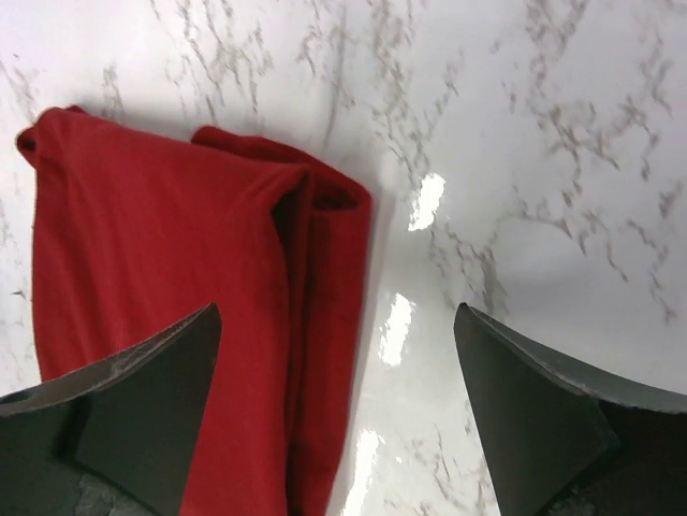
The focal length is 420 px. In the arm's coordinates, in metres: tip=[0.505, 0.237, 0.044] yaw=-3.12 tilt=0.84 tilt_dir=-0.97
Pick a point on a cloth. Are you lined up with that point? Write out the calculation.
Cloth: pixel (156, 228)
Going straight down, the gripper lands at: (375, 296)
Gap right in the picture ~ -0.097 m
Gap up in the picture ~ 0.027 m
Picture right, in the arm's axes = (cos(yaw), sin(yaw)) = (cos(-3.12), sin(-3.12)) = (-1.000, -0.022)
Picture up, in the arm's axes = (-sin(yaw), cos(yaw)) = (0.022, -1.000)
Move = gap right * picture right + gap up * picture up = -0.097 * (-1.000, -0.022) + 0.027 * (0.022, -1.000) = (0.098, -0.025) m
Goal = tip + move = (0.505, 0.237) + (0.098, -0.025) = (0.603, 0.212) m
Distance to move = sqrt(0.098**2 + (-0.025)**2) = 0.101 m
Lined up (within 0.02 m)? 0.101 >= 0.02, so no
